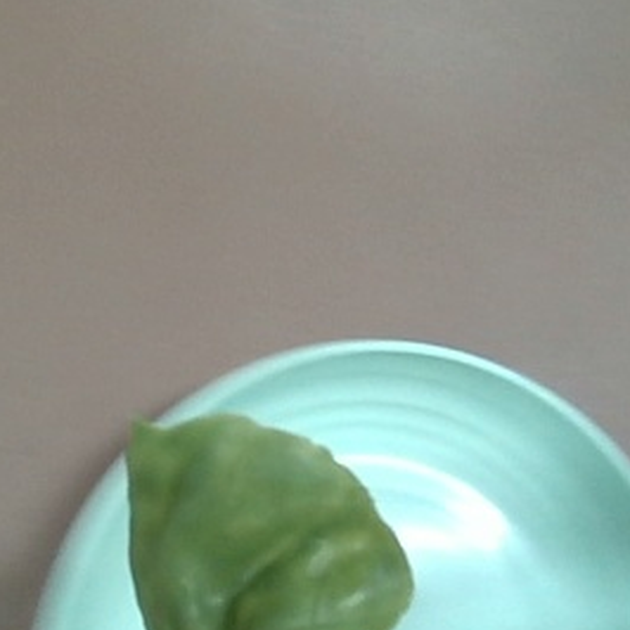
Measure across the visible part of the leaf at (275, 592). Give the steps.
Real span ≈ 4.5 cm
Endpoints: (141, 610), (414, 575)
Span in the image = √((414 − 141)² + (610 − 575)²) = 275 px
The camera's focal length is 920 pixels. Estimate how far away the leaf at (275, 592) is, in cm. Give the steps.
Distance = focal length × real span / span in the image = 920 × 4.5 / 275 = 15.1 cm
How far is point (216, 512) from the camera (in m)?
0.146
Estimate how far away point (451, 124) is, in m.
0.313
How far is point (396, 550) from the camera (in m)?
0.153
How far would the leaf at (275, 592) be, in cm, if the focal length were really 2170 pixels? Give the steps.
Distance = focal length × real span / span in the image = 2170 × 4.5 / 275 = 35.5 cm
